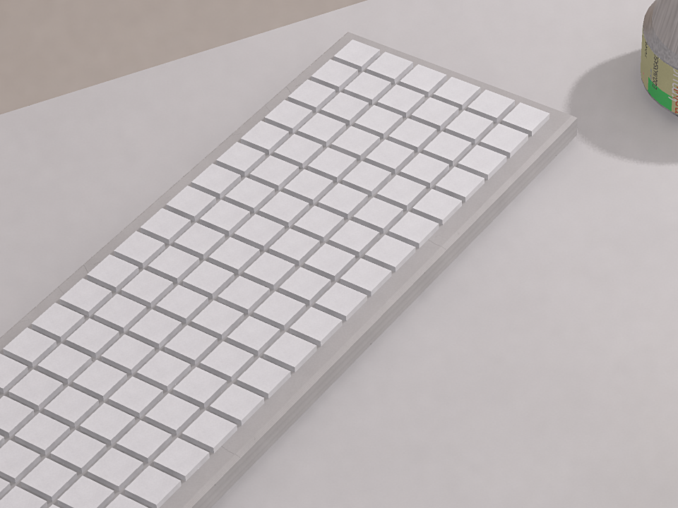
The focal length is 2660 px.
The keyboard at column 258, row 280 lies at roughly 115.6 cm from the camera.
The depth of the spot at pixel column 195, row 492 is 106.2 cm.
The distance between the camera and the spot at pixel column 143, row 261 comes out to 116.7 cm.
